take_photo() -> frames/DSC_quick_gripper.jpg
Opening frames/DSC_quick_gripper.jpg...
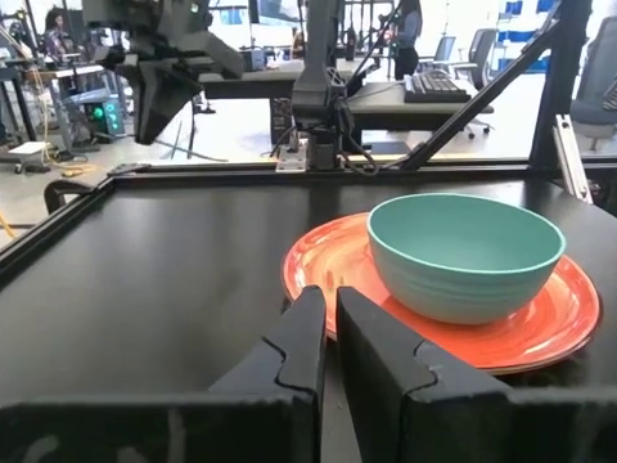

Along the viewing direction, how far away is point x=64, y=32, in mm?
3749 millimeters.

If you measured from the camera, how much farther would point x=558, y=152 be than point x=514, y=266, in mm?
288 millimeters.

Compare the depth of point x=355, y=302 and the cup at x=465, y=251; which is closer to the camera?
Point x=355, y=302.

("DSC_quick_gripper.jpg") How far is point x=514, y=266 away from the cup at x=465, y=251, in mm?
48 millimeters.

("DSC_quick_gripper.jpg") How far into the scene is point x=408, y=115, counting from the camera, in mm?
978 millimeters.

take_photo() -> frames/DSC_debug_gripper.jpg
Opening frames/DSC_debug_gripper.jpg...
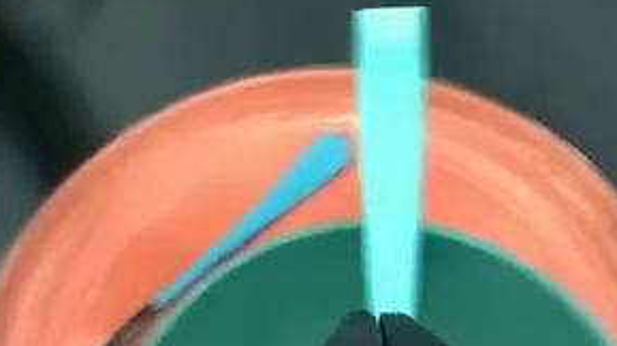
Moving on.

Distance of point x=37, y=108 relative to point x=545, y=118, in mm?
244 millimeters.

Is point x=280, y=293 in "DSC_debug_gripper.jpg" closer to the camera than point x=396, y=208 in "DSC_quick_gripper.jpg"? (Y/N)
Y.

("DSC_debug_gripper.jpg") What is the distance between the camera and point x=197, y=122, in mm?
312 millimeters.

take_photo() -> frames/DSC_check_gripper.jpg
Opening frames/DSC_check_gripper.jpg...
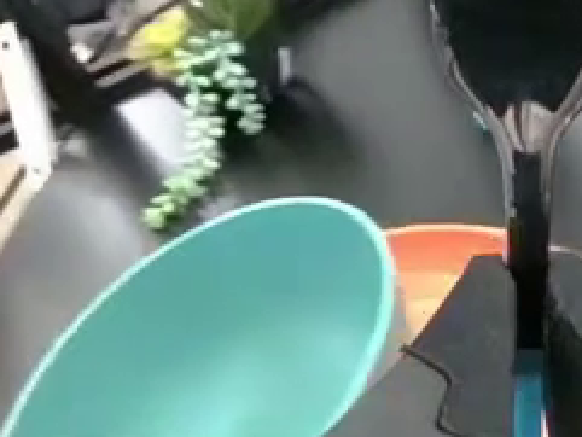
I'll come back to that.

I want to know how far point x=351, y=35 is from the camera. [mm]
621 millimeters.

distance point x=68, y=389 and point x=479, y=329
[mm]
263 millimeters.

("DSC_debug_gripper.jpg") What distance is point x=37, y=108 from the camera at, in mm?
347 millimeters.

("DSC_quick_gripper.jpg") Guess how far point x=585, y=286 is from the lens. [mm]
348 millimeters.

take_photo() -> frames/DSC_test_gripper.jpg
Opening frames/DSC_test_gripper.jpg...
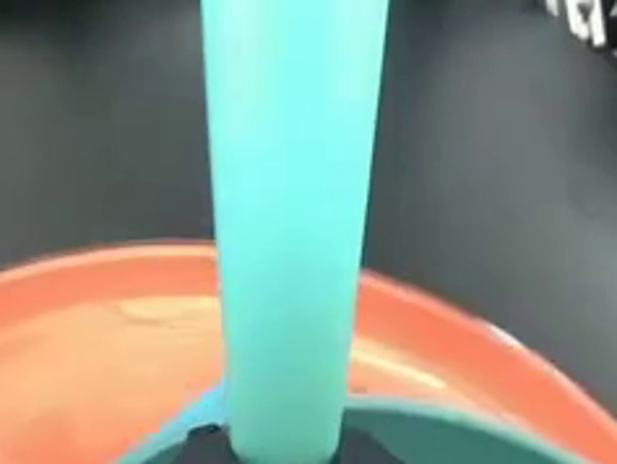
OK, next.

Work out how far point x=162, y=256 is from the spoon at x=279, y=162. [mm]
167 millimeters.

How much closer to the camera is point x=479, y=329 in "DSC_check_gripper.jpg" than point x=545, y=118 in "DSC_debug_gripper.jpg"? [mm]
235 millimeters.

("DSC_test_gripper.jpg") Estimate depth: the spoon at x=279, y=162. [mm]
82 millimeters.

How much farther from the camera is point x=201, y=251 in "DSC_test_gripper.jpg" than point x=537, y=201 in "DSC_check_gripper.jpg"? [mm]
147 millimeters.

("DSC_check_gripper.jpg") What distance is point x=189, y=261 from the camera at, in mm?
335 millimeters.

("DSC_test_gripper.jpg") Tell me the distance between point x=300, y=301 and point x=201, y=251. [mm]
163 millimeters.

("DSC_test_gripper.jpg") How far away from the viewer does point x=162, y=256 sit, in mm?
243 millimeters.

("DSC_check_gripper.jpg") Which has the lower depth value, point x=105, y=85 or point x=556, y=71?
Point x=556, y=71.

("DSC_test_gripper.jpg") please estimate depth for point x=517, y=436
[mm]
156 millimeters.

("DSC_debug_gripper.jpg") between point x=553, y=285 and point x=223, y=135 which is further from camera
Point x=223, y=135.

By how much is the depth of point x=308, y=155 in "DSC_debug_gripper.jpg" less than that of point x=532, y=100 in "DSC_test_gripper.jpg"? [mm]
54 millimeters.

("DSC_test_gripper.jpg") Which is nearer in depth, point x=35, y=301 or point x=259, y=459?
Point x=259, y=459.

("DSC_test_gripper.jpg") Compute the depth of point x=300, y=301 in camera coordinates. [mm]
86 millimeters.

